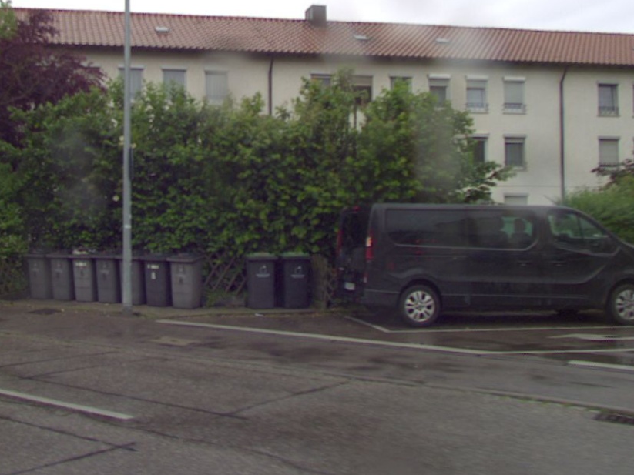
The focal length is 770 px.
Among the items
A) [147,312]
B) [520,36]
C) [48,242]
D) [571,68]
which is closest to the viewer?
[147,312]

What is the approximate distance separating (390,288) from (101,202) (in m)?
6.85

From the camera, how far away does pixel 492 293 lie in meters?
13.1

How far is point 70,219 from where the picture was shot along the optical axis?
15946 mm

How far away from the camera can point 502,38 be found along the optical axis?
4185cm

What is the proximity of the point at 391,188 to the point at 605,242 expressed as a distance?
365cm

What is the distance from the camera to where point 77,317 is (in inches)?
528

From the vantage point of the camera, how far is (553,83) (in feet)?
128

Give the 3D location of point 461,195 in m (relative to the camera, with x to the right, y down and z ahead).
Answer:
(2.65, -0.78, 15.36)

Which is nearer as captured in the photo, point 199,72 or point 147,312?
point 147,312

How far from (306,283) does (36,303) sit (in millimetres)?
5624

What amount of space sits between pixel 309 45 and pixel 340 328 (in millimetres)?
25074

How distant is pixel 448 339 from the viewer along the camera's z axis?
1192cm

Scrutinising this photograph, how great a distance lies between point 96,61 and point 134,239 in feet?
57.6

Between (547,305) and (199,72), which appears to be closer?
(547,305)

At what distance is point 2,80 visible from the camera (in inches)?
861

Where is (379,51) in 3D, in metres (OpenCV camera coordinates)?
(2.76, -8.32, 36.25)

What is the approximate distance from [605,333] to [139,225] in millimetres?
8359

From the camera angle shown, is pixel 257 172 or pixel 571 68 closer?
pixel 257 172

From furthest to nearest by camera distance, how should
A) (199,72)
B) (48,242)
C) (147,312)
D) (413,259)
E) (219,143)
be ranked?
(199,72), (48,242), (219,143), (147,312), (413,259)

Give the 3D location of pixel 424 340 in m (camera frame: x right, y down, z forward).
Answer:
(1.55, 1.50, 12.22)

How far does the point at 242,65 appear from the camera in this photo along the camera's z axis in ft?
111

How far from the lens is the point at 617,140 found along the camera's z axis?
40337 mm
